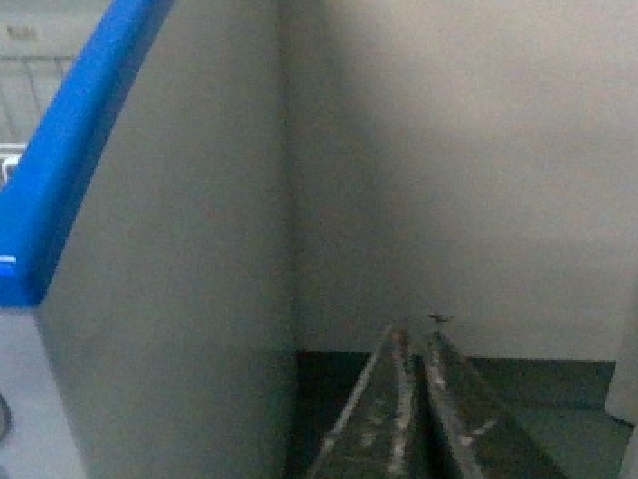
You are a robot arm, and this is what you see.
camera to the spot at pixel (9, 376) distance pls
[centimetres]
It's about 31.4cm away.
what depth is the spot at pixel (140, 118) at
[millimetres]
The spot at pixel (140, 118) sits about 386mm away.
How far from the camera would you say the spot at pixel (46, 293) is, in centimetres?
The spot at pixel (46, 293) sits about 29.9cm away.
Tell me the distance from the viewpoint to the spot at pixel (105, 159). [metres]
Roughly 0.347m from the viewpoint.
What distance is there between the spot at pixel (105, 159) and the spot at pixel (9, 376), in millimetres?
Roughly 106mm in a straight line.
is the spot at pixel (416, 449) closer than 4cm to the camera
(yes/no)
No
